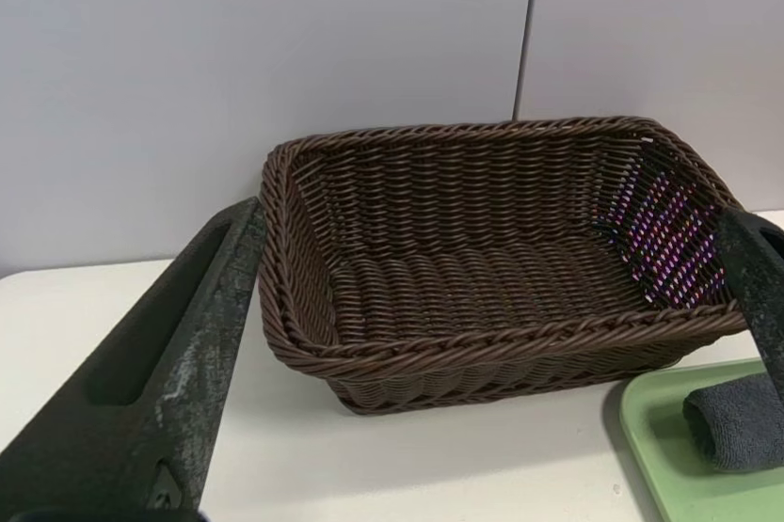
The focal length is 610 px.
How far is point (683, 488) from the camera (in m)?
0.35
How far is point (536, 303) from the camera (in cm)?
43.9
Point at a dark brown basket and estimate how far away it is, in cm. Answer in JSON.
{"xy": [490, 266], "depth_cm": 46.8}
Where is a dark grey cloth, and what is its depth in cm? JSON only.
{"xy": [741, 429], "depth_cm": 32.9}
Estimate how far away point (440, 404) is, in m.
0.38
